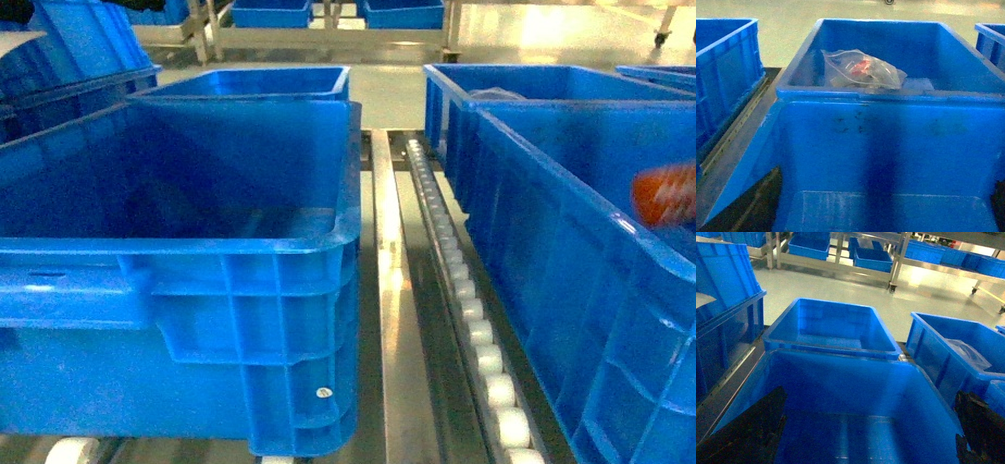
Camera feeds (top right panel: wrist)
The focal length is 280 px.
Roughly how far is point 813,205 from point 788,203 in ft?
0.122

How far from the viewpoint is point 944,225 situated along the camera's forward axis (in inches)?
15.42

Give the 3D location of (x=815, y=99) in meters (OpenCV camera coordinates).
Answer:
(-0.046, -0.021, 0.372)

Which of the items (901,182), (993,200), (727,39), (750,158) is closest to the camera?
(993,200)

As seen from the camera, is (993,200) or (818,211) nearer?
(993,200)

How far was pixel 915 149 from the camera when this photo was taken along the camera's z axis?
1.297ft

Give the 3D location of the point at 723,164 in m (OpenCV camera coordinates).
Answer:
(-0.216, 0.083, 0.481)

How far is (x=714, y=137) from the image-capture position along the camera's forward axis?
553mm

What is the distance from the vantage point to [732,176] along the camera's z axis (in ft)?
0.814

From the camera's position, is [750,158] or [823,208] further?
[823,208]

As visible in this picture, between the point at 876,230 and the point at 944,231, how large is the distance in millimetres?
91

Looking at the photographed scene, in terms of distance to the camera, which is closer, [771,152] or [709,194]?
[771,152]

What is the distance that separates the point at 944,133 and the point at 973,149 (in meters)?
0.050

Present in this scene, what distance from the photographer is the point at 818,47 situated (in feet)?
2.296

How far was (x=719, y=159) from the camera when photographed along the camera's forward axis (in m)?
0.501

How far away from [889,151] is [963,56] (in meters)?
0.330

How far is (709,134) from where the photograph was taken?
54.1 cm

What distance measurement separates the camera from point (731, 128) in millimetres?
602

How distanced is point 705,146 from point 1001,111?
487 millimetres

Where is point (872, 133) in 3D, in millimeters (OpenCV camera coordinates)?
(30, 24, 386)

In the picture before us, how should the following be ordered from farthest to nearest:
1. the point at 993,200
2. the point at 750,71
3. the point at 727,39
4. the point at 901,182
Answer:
1. the point at 750,71
2. the point at 727,39
3. the point at 901,182
4. the point at 993,200

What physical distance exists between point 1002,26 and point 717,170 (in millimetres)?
803

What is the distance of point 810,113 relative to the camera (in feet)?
1.224
